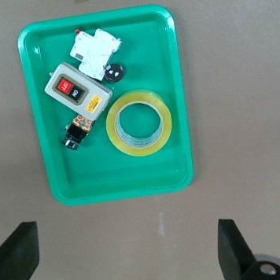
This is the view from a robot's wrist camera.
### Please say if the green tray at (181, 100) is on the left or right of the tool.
right

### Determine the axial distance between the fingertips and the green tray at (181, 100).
36.8 centimeters

